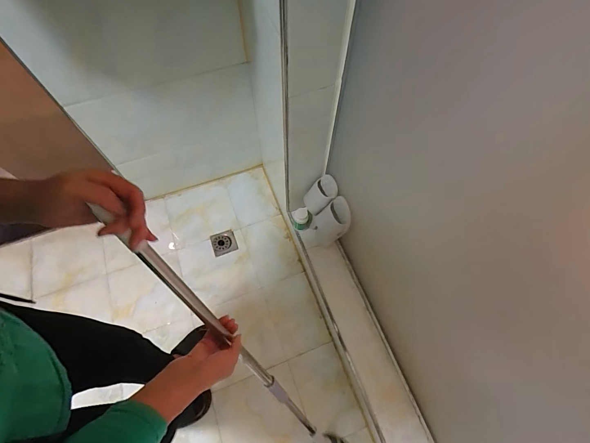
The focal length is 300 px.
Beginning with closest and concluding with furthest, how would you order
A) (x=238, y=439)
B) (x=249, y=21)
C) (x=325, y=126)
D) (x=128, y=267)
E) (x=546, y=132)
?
(x=546, y=132)
(x=249, y=21)
(x=325, y=126)
(x=238, y=439)
(x=128, y=267)

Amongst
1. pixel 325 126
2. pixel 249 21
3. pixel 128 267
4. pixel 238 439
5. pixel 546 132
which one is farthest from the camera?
pixel 128 267

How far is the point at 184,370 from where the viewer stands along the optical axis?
17.94 inches

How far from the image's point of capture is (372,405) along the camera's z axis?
94.8 cm

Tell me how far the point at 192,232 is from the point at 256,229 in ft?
0.951

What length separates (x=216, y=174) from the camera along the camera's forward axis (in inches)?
53.76

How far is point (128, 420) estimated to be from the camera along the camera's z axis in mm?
365

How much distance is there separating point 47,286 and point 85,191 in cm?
124.4

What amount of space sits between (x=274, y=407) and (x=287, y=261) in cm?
54.3

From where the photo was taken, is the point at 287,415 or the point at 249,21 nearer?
the point at 249,21

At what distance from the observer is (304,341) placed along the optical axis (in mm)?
1169

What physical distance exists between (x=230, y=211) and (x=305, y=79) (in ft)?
2.454

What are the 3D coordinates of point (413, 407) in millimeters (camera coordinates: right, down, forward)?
(379, 592, 948)

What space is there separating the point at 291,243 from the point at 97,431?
1023 mm

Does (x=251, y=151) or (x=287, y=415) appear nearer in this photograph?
(x=287, y=415)

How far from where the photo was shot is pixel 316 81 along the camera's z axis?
2.473ft

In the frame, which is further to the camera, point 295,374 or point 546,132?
point 295,374

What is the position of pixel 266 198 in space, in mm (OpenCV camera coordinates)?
(-136, -109, 1423)

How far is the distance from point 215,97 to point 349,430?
1.248 metres

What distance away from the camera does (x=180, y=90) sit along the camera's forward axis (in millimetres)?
1025

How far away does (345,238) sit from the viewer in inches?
44.47

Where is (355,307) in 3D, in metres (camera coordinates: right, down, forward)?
(0.228, 0.325, 1.122)

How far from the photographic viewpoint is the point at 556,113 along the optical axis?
608 mm
